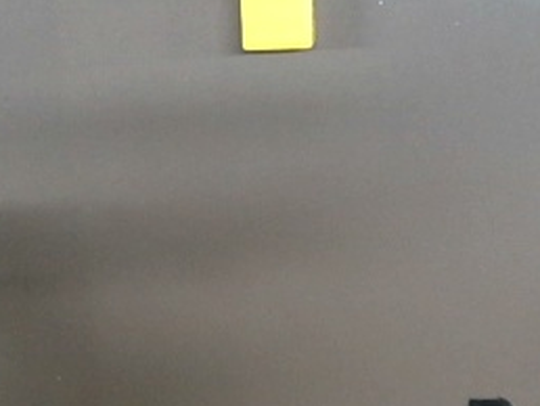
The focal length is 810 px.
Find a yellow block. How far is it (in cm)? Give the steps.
Location: (275, 3)
Edges: (242, 15), (313, 12)
Size in the image = √((313 − 242)² + (15 − 12)²) = 71 px
Actual size ≈ 5.2 cm
Distance from the camera = focal length × actual size / size in the image = 810 × 5.2 / 71 = 59.3 cm
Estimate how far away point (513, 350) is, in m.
0.648
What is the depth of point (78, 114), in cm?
64.8
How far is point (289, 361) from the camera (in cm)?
66.7
